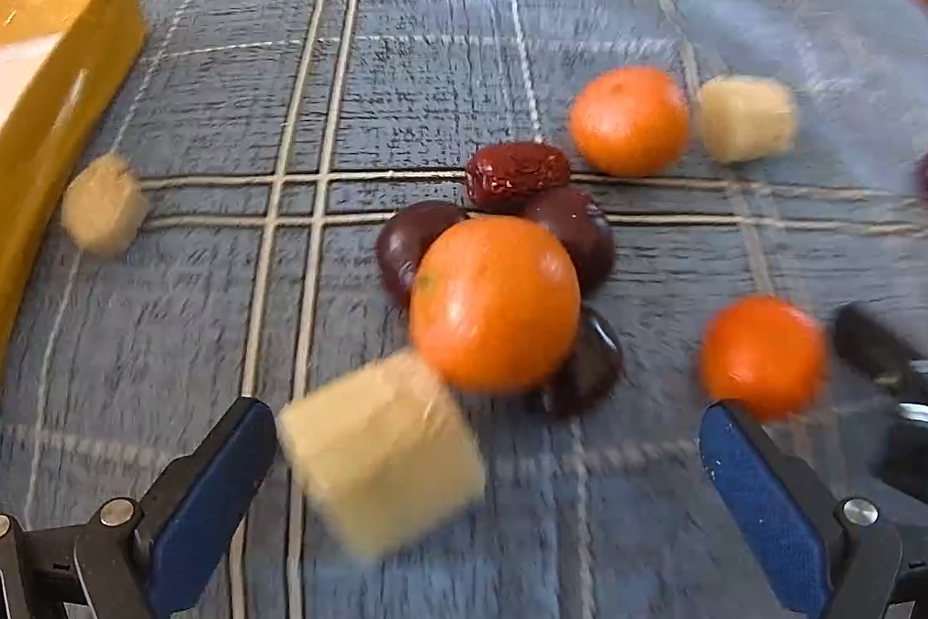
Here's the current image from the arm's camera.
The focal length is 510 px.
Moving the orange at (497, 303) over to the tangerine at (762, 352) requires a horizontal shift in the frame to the right.
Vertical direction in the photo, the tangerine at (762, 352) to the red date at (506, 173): up.
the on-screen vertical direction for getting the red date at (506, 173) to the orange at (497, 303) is down
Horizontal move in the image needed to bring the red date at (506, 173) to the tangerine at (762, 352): right.
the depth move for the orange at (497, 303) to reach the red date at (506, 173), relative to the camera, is farther
